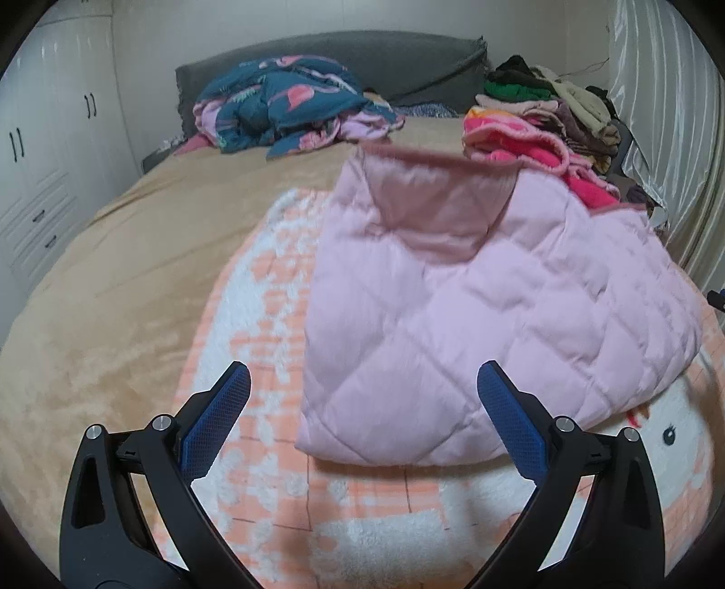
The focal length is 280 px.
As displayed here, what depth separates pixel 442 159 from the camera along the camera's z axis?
0.197m

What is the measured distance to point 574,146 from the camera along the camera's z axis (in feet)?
3.749

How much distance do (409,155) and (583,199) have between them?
60.9 centimetres

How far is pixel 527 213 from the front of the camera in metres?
0.209

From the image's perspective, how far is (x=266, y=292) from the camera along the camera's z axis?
34.5 centimetres

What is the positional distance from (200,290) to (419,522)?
390mm

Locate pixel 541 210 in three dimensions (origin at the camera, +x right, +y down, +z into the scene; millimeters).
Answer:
(160, -69, 206)

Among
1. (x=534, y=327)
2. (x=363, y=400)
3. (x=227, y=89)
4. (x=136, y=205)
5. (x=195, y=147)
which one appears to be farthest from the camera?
(x=195, y=147)

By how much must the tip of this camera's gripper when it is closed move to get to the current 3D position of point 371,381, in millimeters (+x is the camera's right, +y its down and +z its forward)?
(5, 16, 15)

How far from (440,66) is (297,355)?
1942 mm

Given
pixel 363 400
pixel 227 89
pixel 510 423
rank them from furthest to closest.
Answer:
pixel 227 89, pixel 363 400, pixel 510 423

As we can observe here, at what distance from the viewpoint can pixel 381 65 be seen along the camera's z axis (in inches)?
53.22

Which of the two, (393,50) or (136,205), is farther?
(393,50)

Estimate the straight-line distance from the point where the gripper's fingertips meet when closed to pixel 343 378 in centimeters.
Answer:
2.5

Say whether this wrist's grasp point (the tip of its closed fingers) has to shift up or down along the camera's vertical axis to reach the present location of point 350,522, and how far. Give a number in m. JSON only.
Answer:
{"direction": "down", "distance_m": 0.139}

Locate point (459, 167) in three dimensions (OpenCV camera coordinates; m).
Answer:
(0.078, -0.097, 0.200)

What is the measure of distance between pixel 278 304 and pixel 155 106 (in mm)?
2435

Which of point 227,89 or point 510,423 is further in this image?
point 227,89

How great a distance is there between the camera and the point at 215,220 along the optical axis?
52.6 cm

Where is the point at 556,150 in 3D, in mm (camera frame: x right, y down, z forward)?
(491, -350, 514)

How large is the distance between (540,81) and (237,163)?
1749 mm

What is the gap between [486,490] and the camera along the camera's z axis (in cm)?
16.1

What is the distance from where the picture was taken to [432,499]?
16.4 centimetres

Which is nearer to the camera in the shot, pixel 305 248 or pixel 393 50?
pixel 305 248

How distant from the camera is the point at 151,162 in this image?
1.475 metres

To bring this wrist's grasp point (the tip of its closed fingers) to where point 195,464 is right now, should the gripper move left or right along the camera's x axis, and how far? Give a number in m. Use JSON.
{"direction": "left", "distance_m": 0.047}

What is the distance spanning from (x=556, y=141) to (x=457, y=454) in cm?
72.7
